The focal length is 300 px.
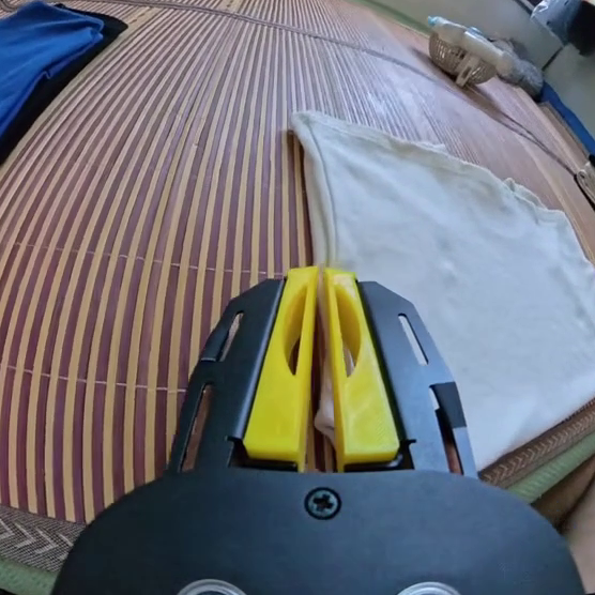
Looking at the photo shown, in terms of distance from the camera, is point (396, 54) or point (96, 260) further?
point (396, 54)

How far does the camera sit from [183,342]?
30.0 cm

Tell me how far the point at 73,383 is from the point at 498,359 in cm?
57.8

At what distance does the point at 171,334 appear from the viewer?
29.9cm

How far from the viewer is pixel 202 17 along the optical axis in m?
0.65

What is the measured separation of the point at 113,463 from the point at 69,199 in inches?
12.24

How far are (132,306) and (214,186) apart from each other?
19.9 centimetres

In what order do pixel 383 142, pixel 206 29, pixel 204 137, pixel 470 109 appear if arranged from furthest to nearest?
pixel 470 109 → pixel 206 29 → pixel 383 142 → pixel 204 137

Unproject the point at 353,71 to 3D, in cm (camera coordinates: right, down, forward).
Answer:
(15.6, -65.1, 70.7)

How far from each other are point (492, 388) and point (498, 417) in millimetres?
47

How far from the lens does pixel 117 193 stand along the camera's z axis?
33.6 cm

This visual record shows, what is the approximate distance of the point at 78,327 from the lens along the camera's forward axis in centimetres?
26.4

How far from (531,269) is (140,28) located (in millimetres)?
1172

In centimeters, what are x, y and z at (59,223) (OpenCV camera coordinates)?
(-29.1, -8.3, 29.4)

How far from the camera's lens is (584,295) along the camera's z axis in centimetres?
61.2

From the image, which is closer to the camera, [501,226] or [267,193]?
[267,193]

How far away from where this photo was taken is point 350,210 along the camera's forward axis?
1.322 ft

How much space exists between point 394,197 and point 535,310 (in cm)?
40.1

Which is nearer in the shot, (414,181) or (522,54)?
(414,181)

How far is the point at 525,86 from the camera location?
1876mm

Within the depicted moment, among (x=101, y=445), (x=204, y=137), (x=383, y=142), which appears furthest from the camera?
(x=383, y=142)

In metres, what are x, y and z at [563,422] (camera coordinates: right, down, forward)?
(0.541, 0.274, 0.443)

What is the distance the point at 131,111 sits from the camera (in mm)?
401
